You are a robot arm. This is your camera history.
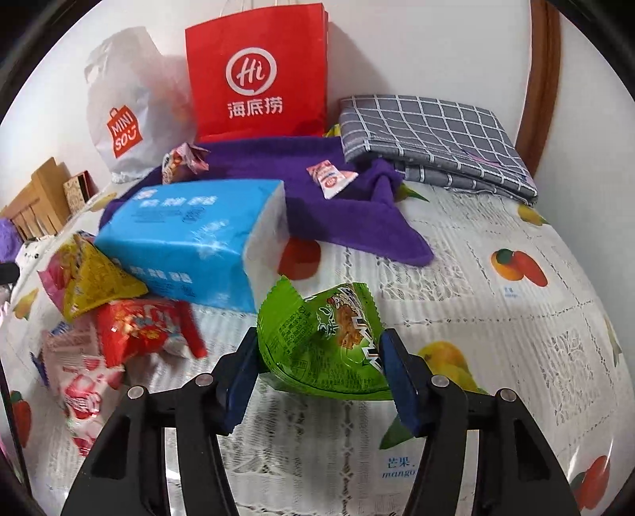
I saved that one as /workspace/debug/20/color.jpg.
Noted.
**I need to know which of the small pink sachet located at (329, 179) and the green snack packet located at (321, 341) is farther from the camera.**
the small pink sachet

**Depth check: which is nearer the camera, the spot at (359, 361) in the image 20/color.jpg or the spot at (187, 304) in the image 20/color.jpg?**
the spot at (359, 361) in the image 20/color.jpg

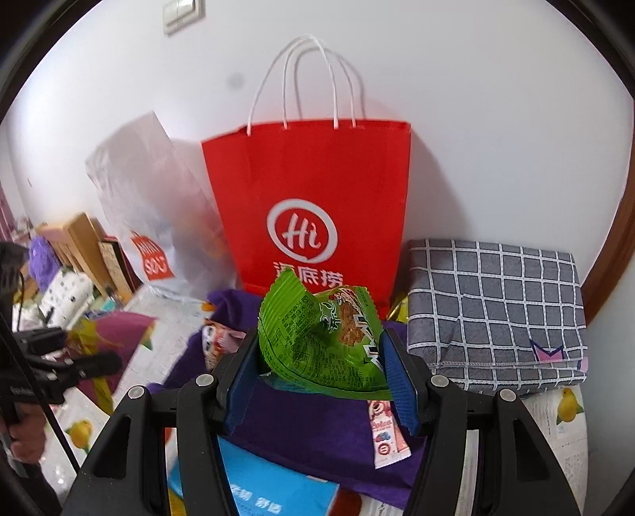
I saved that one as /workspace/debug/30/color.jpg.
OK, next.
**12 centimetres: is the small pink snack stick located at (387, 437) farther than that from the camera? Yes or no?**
yes

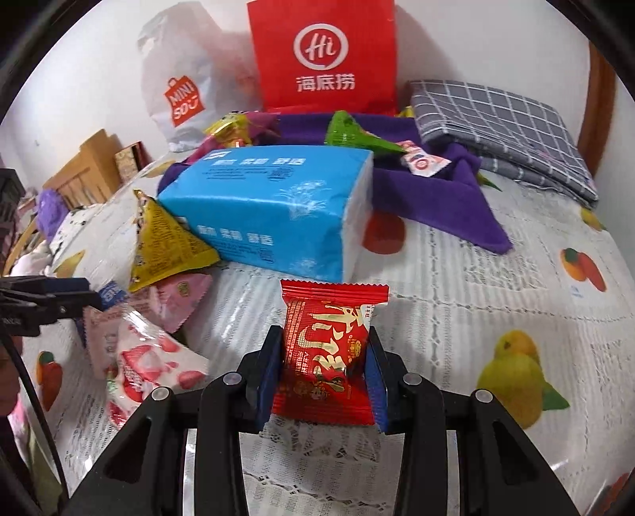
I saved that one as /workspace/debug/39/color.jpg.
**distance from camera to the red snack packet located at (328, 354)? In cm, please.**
approximately 9.8 centimetres

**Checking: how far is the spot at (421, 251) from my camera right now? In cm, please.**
approximately 16.9 centimetres

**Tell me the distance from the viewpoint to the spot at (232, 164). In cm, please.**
approximately 15.9 centimetres

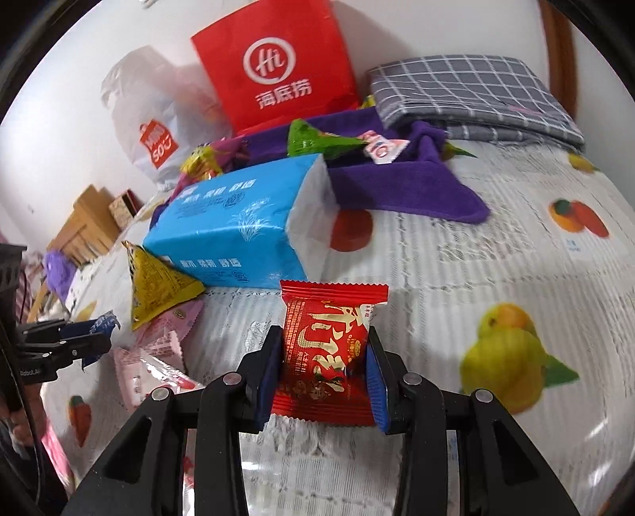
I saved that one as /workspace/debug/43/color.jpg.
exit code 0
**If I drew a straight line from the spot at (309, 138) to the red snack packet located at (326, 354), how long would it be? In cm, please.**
approximately 21.8 centimetres

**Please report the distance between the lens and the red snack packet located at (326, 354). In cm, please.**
approximately 9.8 centimetres

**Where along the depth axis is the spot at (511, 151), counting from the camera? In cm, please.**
approximately 21.1 centimetres

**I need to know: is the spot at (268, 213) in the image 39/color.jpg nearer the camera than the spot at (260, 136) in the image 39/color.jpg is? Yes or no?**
yes

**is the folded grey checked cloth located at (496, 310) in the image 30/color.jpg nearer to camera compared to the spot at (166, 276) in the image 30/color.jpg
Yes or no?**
yes

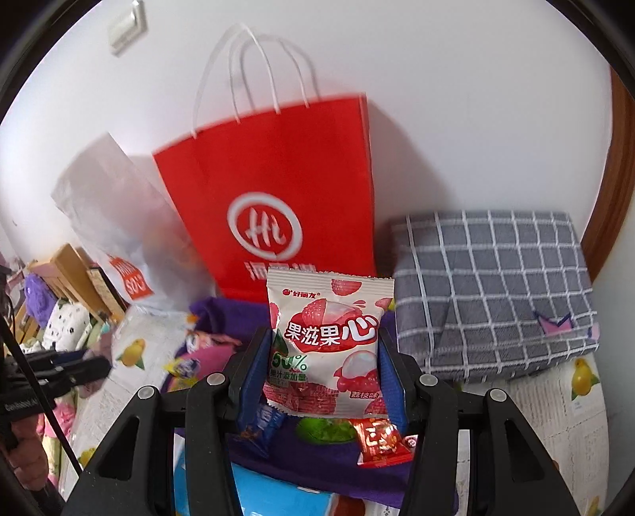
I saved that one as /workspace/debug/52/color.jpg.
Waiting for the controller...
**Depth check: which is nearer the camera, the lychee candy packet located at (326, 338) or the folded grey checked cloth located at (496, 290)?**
the lychee candy packet

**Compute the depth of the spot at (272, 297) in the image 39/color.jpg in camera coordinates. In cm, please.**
approximately 15.3 centimetres

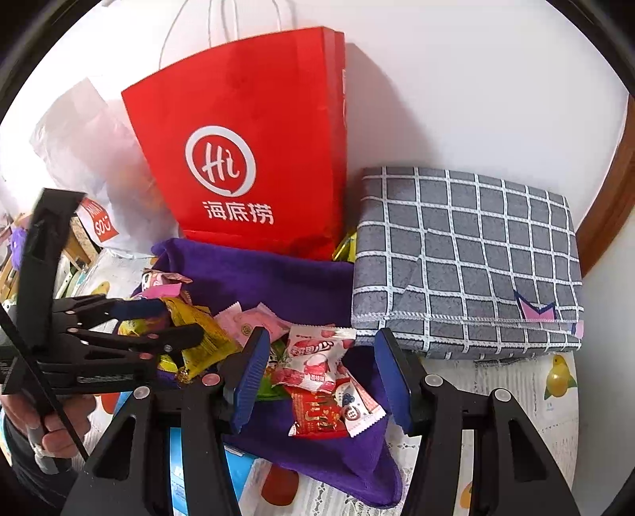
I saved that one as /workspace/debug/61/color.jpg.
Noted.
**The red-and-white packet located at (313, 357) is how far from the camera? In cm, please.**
approximately 18.8 centimetres

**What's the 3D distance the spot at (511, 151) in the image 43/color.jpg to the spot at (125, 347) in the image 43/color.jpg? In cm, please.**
approximately 48.8 centimetres

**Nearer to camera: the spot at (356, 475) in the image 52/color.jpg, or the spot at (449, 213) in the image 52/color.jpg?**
the spot at (356, 475) in the image 52/color.jpg

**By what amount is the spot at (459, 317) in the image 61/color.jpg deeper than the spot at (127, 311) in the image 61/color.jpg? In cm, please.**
approximately 4.0 centimetres

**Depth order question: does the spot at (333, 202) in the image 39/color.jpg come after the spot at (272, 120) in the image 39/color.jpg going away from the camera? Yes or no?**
no

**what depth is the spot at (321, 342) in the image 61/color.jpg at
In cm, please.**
approximately 20.7 centimetres

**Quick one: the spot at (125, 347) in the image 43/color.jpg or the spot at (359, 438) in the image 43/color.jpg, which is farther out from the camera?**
the spot at (125, 347) in the image 43/color.jpg

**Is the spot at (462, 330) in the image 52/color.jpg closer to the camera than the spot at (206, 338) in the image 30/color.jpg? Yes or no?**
yes

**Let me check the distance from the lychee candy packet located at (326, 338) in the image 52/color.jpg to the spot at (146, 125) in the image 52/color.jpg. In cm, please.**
approximately 42.6 centimetres

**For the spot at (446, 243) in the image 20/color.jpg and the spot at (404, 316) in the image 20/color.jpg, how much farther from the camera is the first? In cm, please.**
approximately 5.6 centimetres

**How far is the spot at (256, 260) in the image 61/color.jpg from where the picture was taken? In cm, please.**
approximately 29.3 centimetres

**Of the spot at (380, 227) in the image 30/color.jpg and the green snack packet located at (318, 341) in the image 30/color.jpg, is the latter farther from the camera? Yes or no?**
no

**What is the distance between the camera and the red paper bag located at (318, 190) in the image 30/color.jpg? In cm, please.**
approximately 23.7 centimetres

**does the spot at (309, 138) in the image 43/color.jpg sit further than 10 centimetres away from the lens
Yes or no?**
yes

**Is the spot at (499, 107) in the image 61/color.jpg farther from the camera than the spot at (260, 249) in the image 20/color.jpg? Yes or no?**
yes

